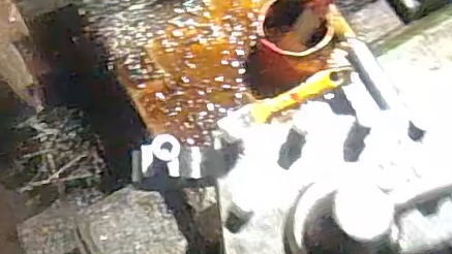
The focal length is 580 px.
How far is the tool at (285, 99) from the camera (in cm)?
52.7
